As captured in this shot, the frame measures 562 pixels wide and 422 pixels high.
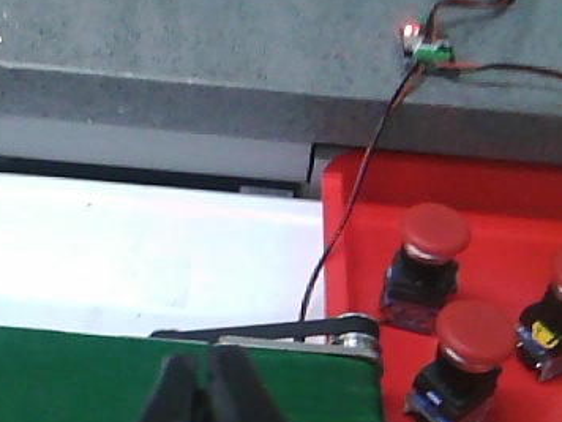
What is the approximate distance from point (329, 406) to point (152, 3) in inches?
13.05

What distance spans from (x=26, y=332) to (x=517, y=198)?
342mm

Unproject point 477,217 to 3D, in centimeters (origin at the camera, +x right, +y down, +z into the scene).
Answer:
(13.5, 0.4, 55.4)

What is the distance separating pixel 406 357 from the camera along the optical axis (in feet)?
1.505

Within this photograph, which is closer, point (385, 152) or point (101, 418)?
point (101, 418)

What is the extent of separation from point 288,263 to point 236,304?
51 mm

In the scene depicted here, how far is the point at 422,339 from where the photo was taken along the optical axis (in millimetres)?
470

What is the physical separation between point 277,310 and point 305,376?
123 mm

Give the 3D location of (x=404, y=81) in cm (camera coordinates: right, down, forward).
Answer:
(7.7, -8.1, 49.3)

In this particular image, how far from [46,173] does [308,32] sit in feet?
0.706

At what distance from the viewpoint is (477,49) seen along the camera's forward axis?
0.539m

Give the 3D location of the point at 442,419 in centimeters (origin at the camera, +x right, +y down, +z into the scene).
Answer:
(8.1, 10.5, 40.4)

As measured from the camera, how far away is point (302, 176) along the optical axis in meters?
0.559

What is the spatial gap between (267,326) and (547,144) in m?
0.232

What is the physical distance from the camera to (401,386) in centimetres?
44.3

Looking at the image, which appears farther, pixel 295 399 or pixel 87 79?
pixel 87 79

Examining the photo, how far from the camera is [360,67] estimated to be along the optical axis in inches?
20.21

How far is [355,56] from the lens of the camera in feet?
1.715

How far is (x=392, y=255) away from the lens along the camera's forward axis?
20.56 inches

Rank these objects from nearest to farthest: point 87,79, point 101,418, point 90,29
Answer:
point 101,418
point 87,79
point 90,29

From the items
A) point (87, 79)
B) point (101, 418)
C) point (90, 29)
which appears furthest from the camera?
point (90, 29)

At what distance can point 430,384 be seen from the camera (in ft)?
1.316

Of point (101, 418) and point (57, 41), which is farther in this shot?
point (57, 41)
